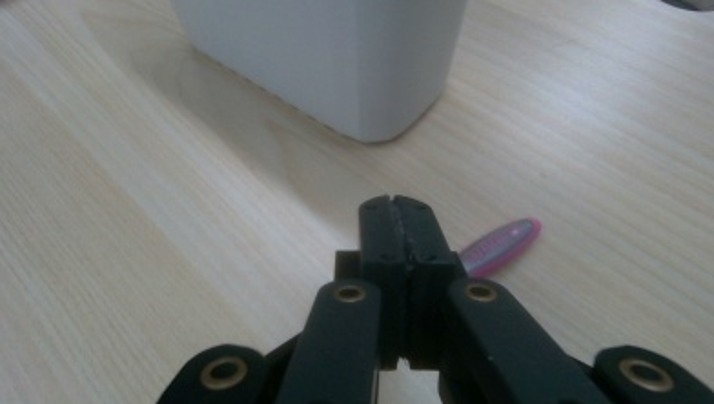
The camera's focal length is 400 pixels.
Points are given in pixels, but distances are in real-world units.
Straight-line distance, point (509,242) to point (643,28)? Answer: 18.5 cm
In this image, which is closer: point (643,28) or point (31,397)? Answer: point (31,397)
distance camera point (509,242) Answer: 15.2 cm
